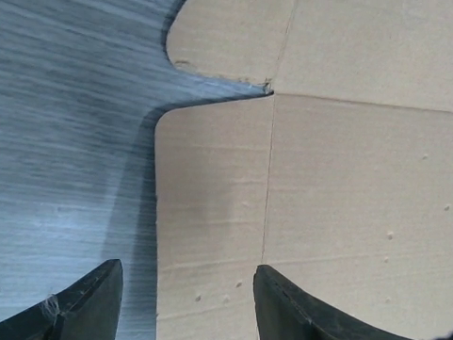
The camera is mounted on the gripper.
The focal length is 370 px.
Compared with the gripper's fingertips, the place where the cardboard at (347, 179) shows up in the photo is higher.
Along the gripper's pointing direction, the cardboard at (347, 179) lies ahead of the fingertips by 68 millimetres.
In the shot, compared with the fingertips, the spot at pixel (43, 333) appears lower.
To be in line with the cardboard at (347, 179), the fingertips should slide 90 millimetres to the right.
